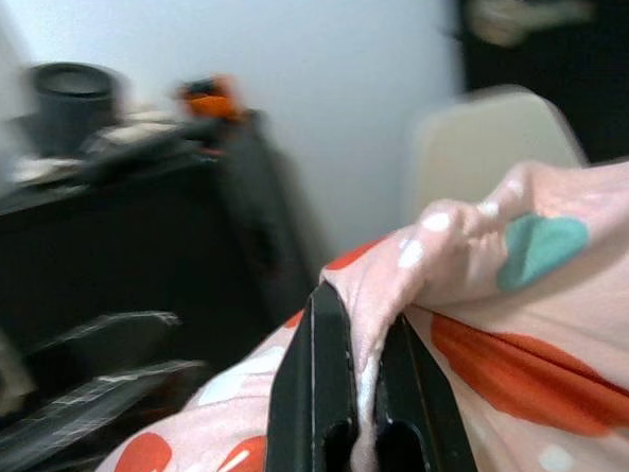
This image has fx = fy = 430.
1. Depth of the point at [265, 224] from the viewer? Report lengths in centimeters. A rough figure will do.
Close to 75 cm.
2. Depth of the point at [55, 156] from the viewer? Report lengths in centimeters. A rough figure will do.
Close to 77 cm.
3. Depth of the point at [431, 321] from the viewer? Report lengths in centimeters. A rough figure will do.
Close to 11 cm.
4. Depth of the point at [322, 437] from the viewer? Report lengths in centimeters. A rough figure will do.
Close to 6 cm.
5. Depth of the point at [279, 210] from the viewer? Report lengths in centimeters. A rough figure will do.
Close to 86 cm.
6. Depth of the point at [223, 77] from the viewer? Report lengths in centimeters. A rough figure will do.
Close to 88 cm.
